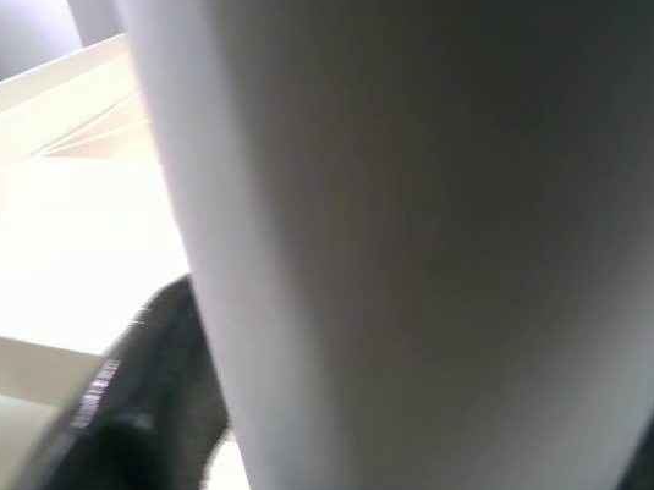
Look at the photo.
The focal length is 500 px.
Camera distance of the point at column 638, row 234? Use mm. Close to 48 mm.
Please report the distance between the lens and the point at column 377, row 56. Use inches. About 1.7 in.
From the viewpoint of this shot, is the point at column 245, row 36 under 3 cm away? No.
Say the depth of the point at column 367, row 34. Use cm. Close to 4.2 cm.
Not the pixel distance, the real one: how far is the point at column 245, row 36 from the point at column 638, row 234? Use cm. 4.3 cm
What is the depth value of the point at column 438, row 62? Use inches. Depth: 1.6 in.
